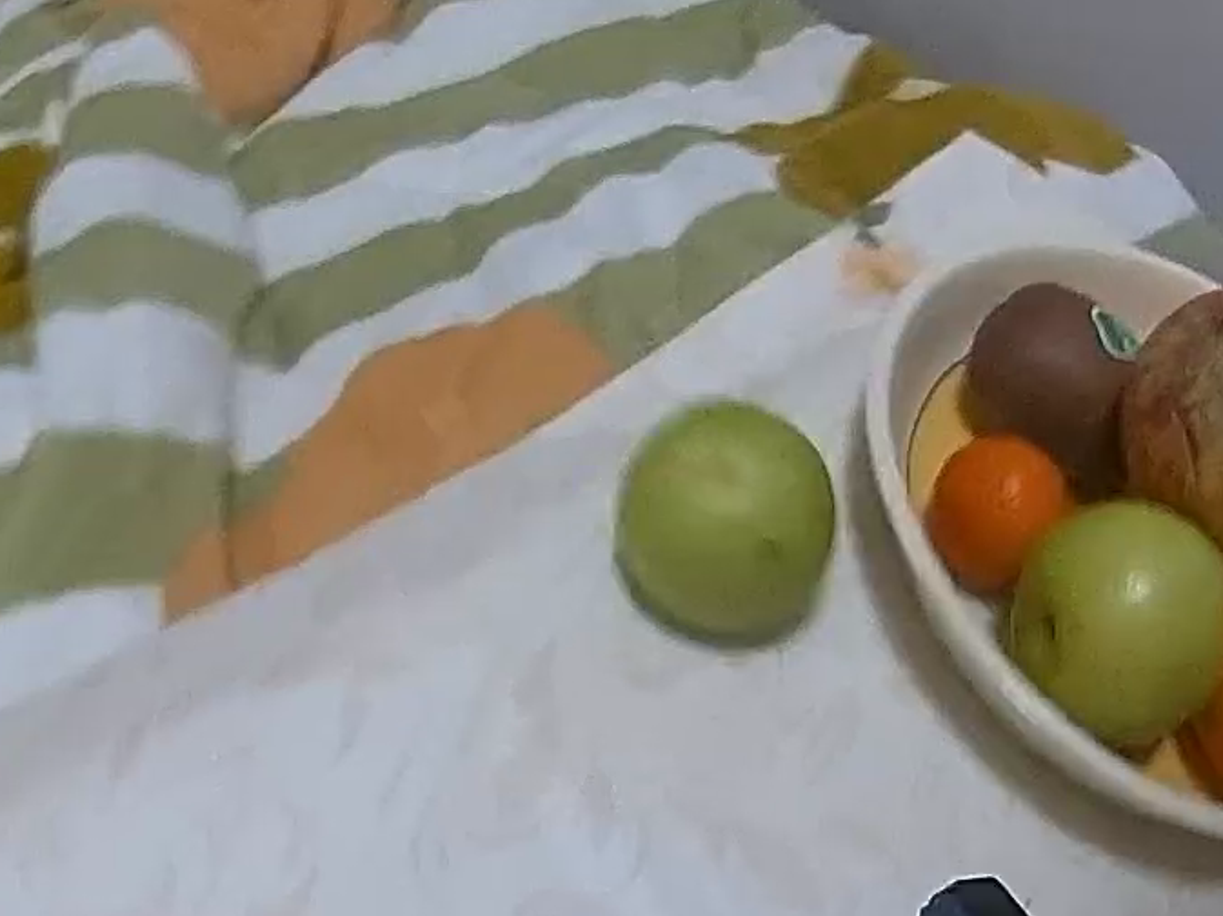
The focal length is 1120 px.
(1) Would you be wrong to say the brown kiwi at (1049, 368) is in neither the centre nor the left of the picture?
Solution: no
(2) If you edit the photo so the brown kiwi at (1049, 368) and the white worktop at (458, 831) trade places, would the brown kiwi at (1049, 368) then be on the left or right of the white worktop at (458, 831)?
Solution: left
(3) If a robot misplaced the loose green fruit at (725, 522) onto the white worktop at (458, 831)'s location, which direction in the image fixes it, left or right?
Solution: right
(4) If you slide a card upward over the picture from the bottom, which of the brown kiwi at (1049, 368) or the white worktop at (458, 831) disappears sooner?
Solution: the white worktop
